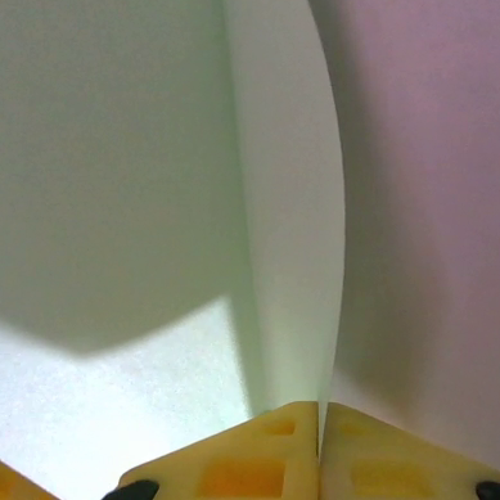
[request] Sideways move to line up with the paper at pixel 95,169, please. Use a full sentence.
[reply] In the left-right direction, the paper at pixel 95,169 is displaced from the claw by 52 mm to the left.
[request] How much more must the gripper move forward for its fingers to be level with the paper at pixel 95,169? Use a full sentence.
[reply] Only counting the approach direction, the paper at pixel 95,169 is forward of the fingertip plane by 44 mm.
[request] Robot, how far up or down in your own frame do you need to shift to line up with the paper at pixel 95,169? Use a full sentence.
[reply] In the wrist camera image, the vertical offset of the paper at pixel 95,169 from the gripper's pointing line is 35 mm up.
